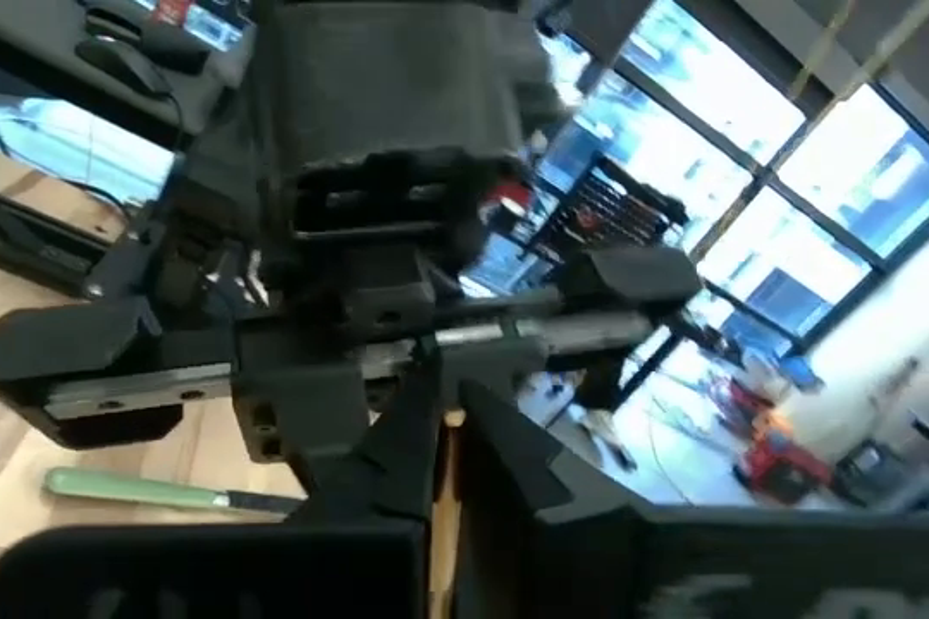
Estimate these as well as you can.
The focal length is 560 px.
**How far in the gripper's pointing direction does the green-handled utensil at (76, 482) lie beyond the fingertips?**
16.6 cm.

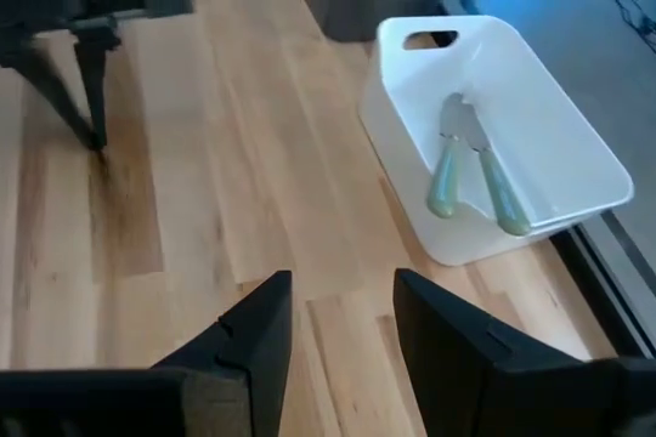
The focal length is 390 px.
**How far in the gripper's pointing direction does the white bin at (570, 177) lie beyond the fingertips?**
21.2 cm.

